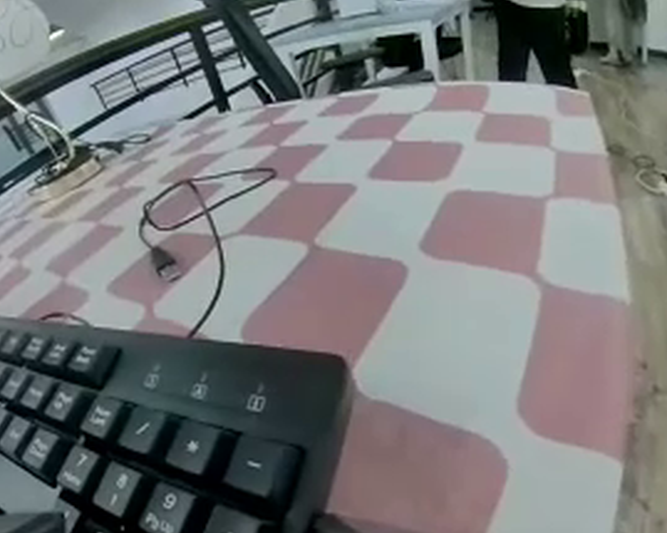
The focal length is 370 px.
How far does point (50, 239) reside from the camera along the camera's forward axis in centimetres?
37.6

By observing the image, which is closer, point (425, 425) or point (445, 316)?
point (425, 425)

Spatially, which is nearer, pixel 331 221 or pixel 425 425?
pixel 425 425

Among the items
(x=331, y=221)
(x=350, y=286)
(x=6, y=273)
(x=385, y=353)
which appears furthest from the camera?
(x=6, y=273)

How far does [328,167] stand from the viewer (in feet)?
1.163

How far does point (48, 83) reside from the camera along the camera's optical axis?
3.303ft

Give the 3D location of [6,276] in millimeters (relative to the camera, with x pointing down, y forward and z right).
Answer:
(-3, 320, -365)

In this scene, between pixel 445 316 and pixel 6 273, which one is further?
pixel 6 273

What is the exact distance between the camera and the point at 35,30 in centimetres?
42.8

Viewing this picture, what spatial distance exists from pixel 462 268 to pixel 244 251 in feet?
0.451

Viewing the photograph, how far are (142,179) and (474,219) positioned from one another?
40.9cm

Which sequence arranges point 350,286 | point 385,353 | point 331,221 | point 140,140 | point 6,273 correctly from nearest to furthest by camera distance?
point 385,353
point 350,286
point 331,221
point 6,273
point 140,140

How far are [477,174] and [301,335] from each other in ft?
0.649

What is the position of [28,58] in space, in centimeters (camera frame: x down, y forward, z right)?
(-36.6, 44.2, -44.0)

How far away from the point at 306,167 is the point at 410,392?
0.855 ft

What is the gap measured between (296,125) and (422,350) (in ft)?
1.290

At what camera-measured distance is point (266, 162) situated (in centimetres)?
39.7

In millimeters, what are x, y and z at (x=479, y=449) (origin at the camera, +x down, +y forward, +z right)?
(64, 134, 57)

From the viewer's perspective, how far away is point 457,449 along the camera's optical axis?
0.442ft

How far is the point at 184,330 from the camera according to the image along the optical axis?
7.81 inches

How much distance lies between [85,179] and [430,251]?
0.601 meters

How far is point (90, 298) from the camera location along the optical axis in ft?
0.799

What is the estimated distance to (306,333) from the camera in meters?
0.187
